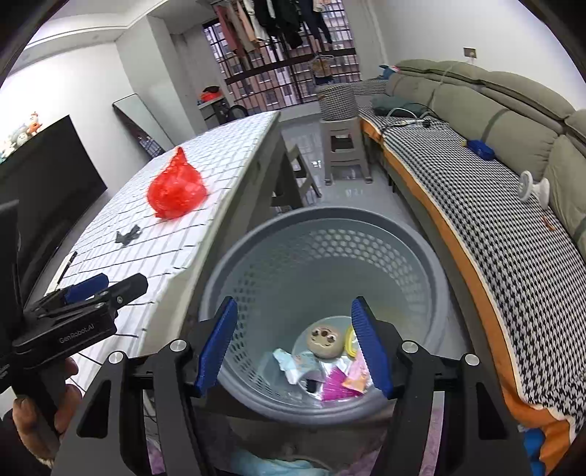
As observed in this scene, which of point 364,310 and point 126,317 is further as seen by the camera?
point 126,317

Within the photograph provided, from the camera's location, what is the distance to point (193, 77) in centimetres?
239.4

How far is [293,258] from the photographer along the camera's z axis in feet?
1.143

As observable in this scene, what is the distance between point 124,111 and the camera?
5.013 ft

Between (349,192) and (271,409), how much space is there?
5.187 feet

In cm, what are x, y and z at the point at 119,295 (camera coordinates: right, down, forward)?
(-13.0, 3.4, 12.9)

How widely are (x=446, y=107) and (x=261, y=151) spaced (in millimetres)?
1434

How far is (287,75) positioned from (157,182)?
12.621ft

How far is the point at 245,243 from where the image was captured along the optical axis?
29.6 centimetres

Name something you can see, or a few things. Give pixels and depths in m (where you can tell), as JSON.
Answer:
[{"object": "TV", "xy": [44, 176]}, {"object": "grey perforated basket", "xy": [326, 227], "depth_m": 0.319}, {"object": "grey stool", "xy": [344, 147], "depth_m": 1.545}]

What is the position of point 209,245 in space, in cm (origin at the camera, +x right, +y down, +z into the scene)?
(-11.1, -0.6, 28.2)

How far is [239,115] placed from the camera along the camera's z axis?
3.009m

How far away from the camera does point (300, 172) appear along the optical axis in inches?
56.44

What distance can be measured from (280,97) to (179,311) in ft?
13.390

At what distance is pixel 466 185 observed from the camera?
0.626m

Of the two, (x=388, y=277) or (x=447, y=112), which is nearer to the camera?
(x=388, y=277)

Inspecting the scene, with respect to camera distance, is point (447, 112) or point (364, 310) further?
point (447, 112)

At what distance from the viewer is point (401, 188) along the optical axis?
3.765 ft
